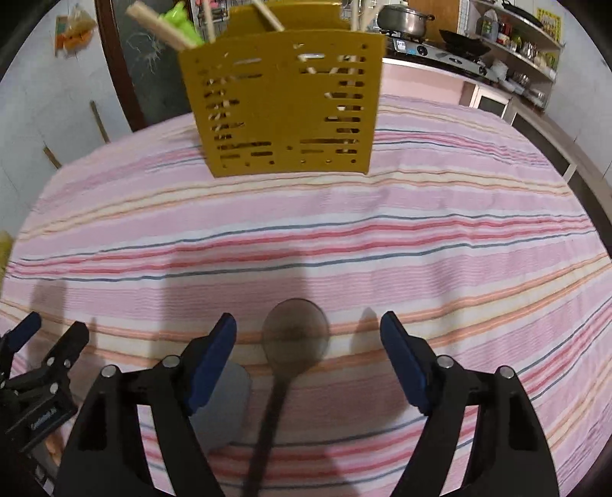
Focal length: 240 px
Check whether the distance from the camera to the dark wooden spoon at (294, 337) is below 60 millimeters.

no

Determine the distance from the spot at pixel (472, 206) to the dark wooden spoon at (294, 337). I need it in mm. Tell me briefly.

I'd say 190 millimeters.

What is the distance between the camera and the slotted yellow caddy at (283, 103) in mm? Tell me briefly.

Depth: 154 millimeters.

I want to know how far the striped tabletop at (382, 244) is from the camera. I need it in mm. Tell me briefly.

About 156 millimeters.

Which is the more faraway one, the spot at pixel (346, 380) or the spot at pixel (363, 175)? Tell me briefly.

I think the spot at pixel (363, 175).

